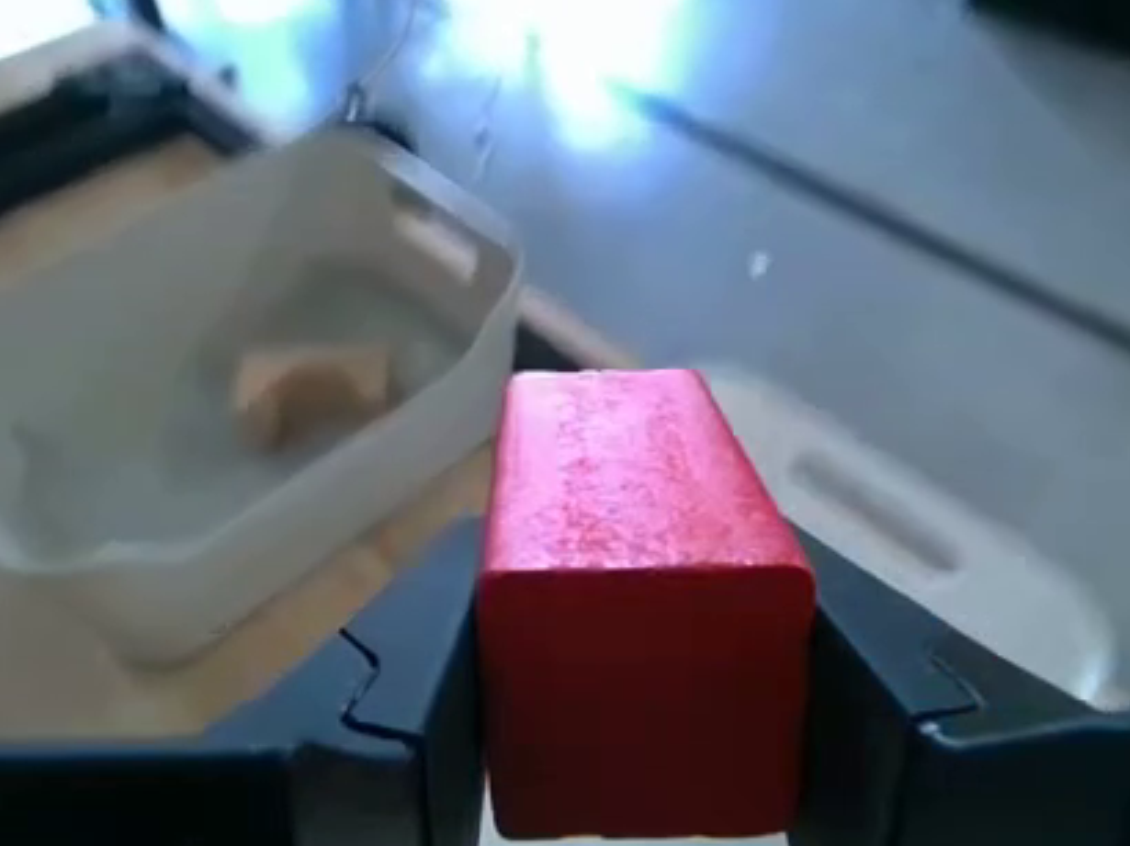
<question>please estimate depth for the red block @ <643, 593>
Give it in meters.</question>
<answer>Approximately 0.08 meters.</answer>
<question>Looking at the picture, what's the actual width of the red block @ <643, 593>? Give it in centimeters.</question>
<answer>3 centimeters wide.</answer>
